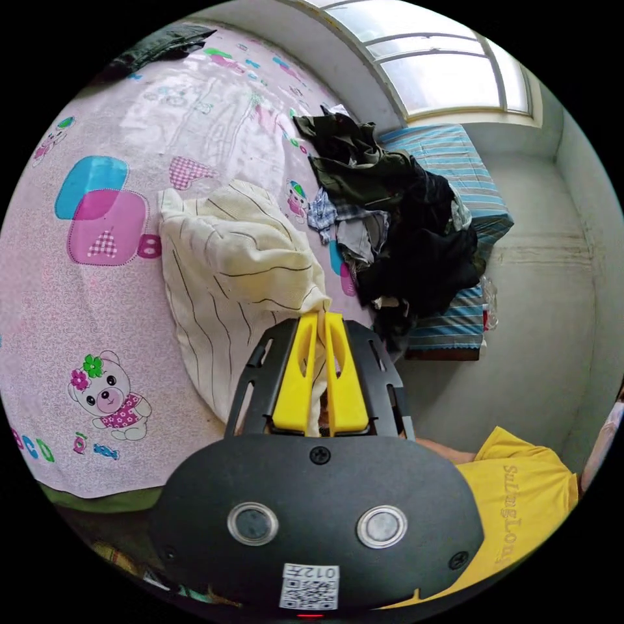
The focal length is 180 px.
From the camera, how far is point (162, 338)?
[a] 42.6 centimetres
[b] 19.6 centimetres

b

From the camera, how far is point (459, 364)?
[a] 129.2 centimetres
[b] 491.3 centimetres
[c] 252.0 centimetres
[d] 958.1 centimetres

a

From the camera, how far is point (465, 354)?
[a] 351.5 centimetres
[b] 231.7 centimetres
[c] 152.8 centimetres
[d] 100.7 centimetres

d

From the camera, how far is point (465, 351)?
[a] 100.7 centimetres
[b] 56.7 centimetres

a

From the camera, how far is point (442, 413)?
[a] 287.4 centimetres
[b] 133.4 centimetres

b

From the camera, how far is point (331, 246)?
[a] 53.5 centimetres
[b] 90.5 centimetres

a

